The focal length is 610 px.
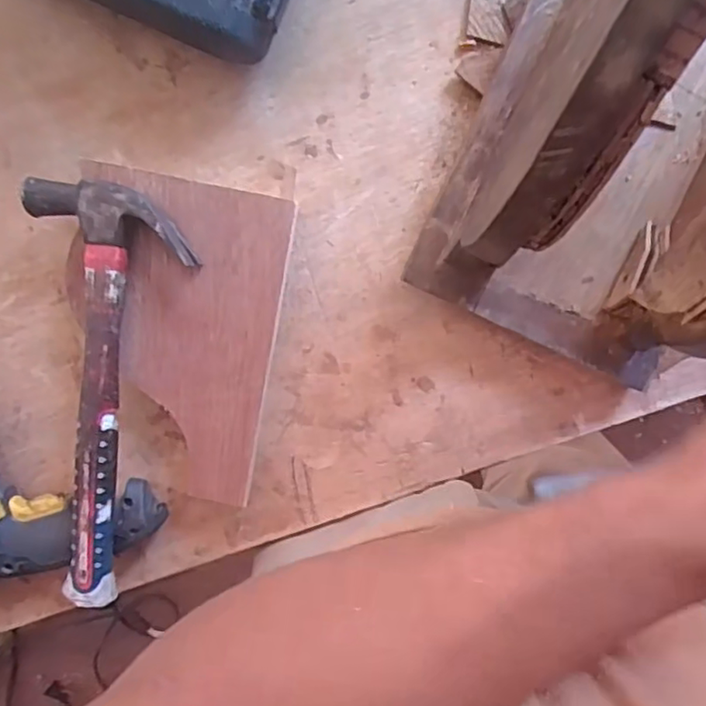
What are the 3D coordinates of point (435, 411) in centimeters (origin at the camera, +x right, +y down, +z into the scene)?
(6.9, 4.9, 50.9)

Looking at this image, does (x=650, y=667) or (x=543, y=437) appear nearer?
(x=650, y=667)

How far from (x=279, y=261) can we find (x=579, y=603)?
1.134 feet

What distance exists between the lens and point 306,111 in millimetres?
487

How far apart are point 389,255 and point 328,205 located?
0.207 ft

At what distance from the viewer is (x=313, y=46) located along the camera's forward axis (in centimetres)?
48.1

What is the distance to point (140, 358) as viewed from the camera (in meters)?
0.481

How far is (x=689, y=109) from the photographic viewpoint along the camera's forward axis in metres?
0.444

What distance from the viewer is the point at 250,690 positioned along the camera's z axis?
183 millimetres

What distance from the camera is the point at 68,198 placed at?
1.470 ft

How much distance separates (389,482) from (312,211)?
234 mm

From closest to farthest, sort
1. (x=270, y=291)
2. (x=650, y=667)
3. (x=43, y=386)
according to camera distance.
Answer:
(x=650, y=667), (x=270, y=291), (x=43, y=386)

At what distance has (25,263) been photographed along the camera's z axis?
1.654 feet

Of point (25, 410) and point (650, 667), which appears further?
point (25, 410)

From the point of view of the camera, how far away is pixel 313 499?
1.722 feet

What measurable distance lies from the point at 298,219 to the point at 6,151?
244mm

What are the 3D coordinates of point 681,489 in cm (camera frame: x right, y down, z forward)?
(9.4, 3.9, 17.6)

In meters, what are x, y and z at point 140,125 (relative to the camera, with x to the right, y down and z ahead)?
(-0.170, -0.182, 0.492)

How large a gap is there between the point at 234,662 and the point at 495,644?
80mm

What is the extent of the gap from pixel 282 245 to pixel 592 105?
251mm

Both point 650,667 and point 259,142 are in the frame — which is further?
point 259,142

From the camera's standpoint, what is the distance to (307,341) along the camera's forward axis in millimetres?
508

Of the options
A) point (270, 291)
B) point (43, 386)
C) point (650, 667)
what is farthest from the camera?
point (43, 386)
